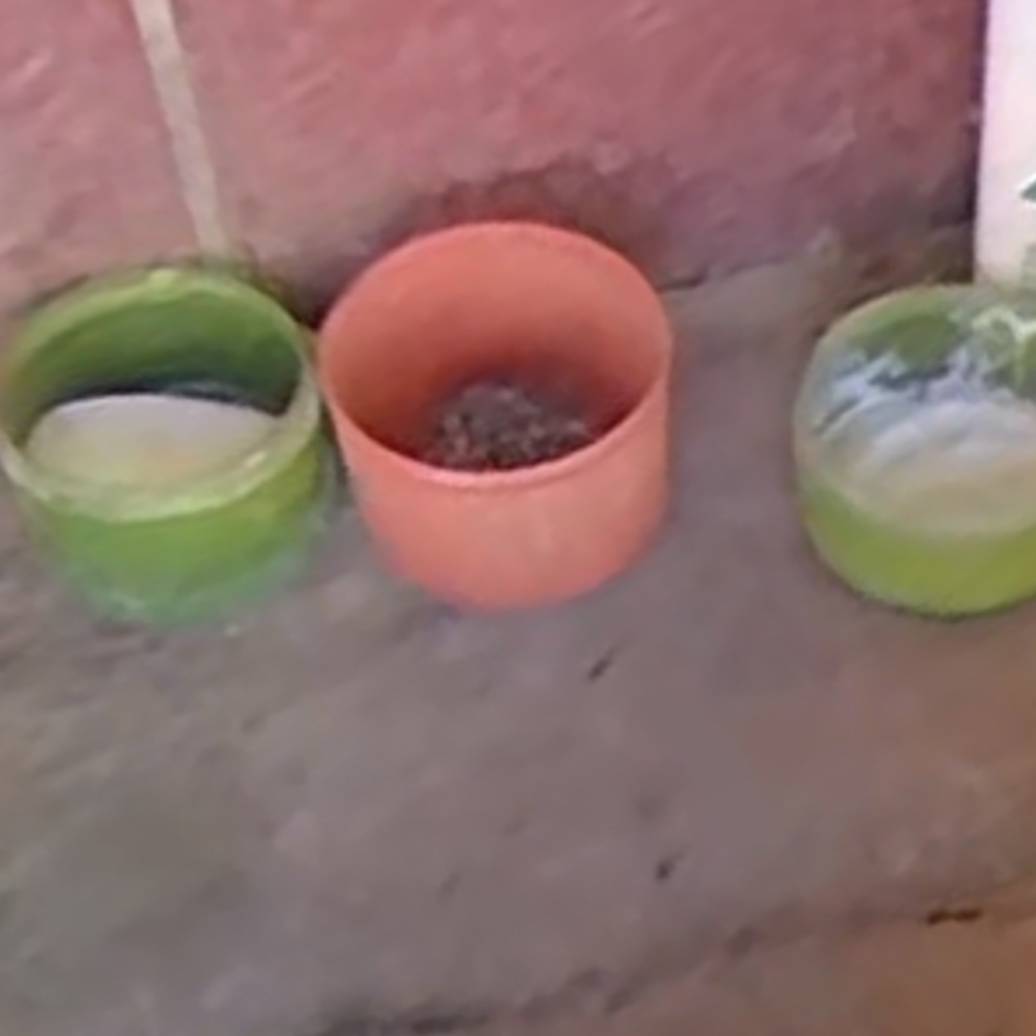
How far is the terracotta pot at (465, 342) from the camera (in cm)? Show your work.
Endpoints: (494, 220), (494, 610)
Actual size ≈ 12.3 cm
Apparent size = 610 - 220 = 390 px
Focal length ≈ 2340 px
Distance from the camera = focal length · actual size / apparent size = 2340 · 12.3 / 390 = 73.8 cm
